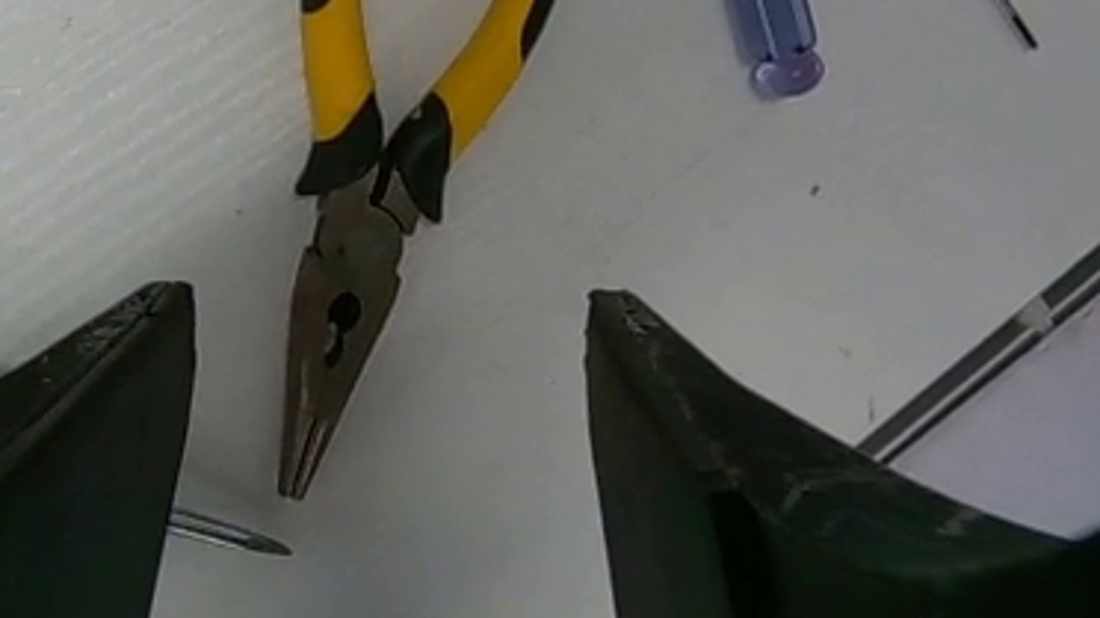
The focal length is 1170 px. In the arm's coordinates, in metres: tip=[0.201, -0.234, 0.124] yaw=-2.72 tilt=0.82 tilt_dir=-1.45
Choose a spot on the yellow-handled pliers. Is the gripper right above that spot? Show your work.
Yellow-handled pliers: at (374, 187)
Spot straight below the gripper: (257, 203)
Error right in the picture ≈ 0.024 m
Error up in the picture ≈ 0.004 m
Picture right, in the arm's axes = (cos(yaw), sin(yaw)) = (cos(-2.72), sin(-2.72)) = (-0.912, -0.409)
Picture up, in the arm's axes = (-sin(yaw), cos(yaw)) = (0.409, -0.912)
Move = error right * picture right + error up * picture up = 0.024 * (-0.912, -0.409) + 0.004 * (0.409, -0.912) = (-0.020, -0.013) m
Goal = tip + move = (0.201, -0.234) + (-0.020, -0.013) = (0.181, -0.247) m
Distance to move = sqrt((-0.020)^2 + (-0.013)^2) = 0.024 m
Lined up (within 0.02 m)? 0.024 >= 0.02, so no
